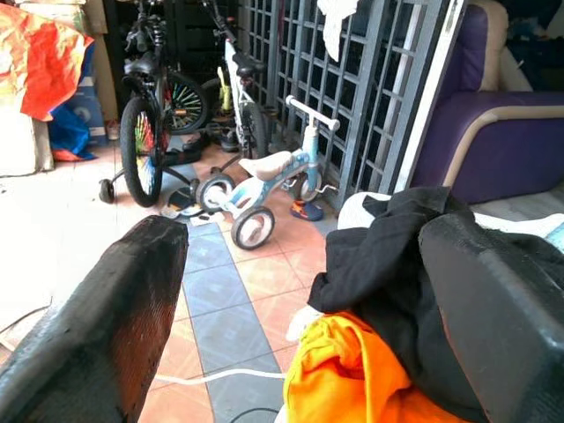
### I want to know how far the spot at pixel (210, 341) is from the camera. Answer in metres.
The estimated depth of the spot at pixel (210, 341) from the camera is 1.0m.

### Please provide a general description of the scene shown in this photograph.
Several small cycles stand on a tiled floor beside a dark metal grille, with a purple and cream sofa to the right. A pile of black, orange and white fabric lies in the foreground between two dark gripper fingers. Stacked items, partly covered by a bright orange-red sheet, are visible at the upper left.

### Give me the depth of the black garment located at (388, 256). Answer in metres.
The camera's distance to the black garment located at (388, 256) comes out to 0.3m.

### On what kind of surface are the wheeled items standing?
They are standing on a tiled floor.

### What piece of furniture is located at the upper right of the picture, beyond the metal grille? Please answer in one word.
Sofa

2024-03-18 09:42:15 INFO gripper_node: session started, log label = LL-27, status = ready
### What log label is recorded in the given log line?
The recorded log label is LL-27.

